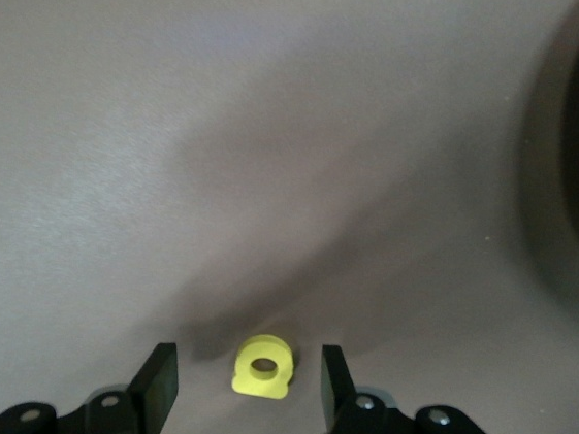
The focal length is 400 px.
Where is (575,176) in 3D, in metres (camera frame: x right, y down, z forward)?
(0.119, -0.017, 0.169)

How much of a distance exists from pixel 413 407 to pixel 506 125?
130 millimetres

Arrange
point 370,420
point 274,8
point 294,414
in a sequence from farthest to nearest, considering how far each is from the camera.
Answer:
point 294,414 → point 274,8 → point 370,420

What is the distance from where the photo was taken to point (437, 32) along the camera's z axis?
0.515 ft

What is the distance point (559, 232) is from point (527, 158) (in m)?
0.036

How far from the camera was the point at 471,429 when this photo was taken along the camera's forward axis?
0.102 metres

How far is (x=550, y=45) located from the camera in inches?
6.30

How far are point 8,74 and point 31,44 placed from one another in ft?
0.048

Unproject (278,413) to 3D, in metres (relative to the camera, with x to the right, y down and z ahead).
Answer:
(-0.005, 0.089, 0.179)

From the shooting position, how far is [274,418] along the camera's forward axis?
0.589 ft

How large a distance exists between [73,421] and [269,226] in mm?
94

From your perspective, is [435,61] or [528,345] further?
[528,345]

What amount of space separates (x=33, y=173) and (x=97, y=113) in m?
0.036

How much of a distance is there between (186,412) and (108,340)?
47mm

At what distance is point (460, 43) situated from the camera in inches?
6.23

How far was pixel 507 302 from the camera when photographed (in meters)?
0.177

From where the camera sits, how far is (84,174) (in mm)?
157

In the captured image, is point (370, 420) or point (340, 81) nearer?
point (370, 420)

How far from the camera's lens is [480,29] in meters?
0.158

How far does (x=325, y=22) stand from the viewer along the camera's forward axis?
15.4 centimetres

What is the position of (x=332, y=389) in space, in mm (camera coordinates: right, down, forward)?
(14, 54, 125)

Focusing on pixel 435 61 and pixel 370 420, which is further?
pixel 435 61

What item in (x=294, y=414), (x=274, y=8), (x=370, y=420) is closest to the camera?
(x=370, y=420)
